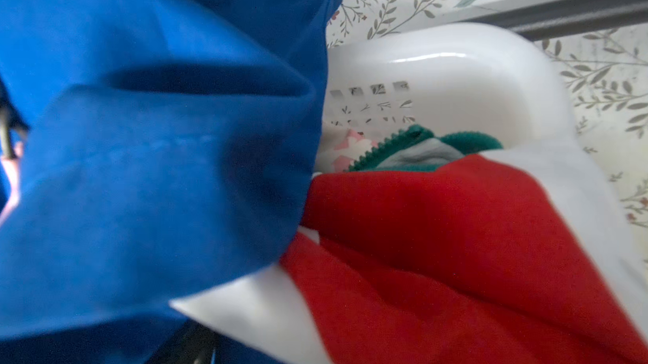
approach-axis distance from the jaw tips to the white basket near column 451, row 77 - 2.3 inches
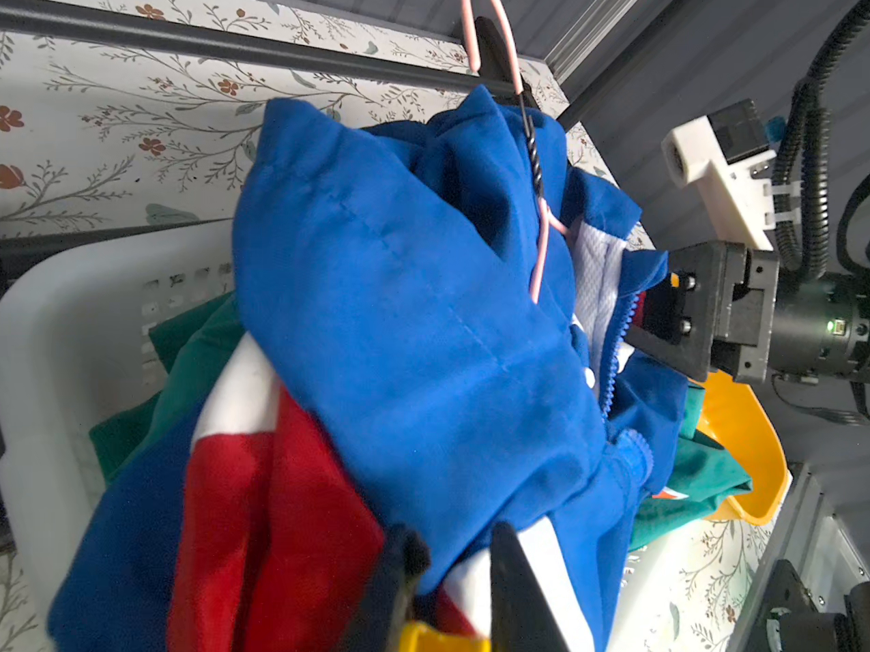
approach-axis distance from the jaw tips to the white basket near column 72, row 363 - 2.9 inches
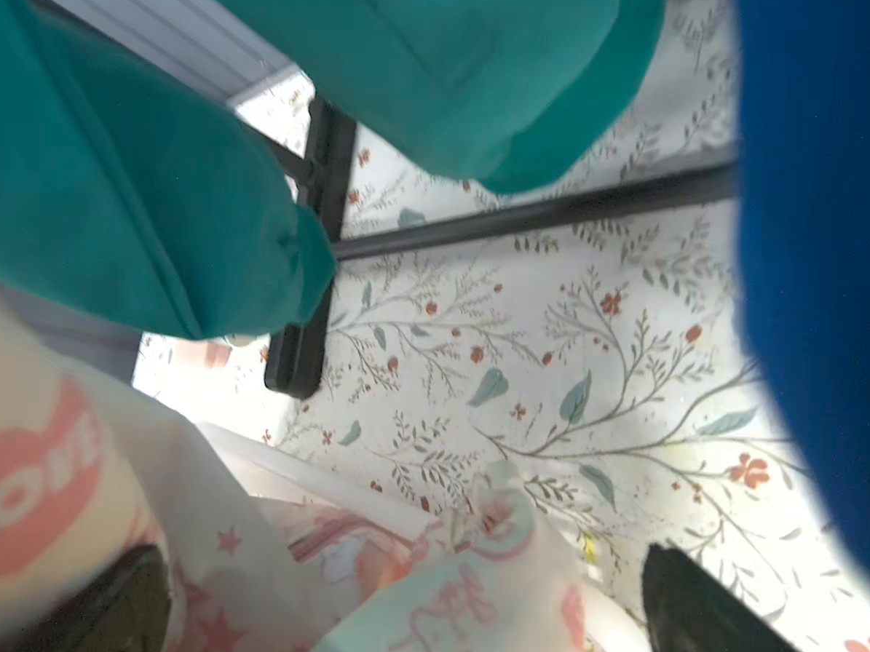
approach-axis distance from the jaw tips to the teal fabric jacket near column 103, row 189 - 2.5 inches
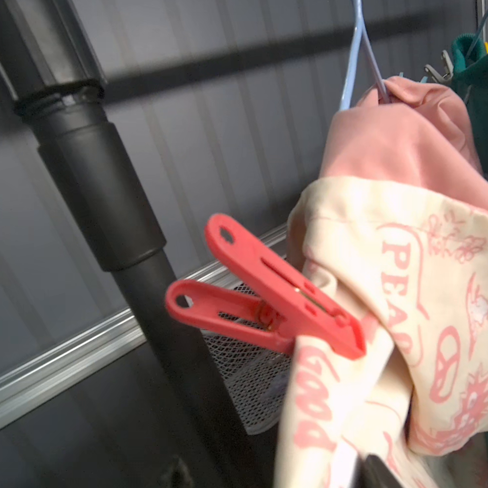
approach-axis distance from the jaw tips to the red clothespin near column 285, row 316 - 0.7 inches
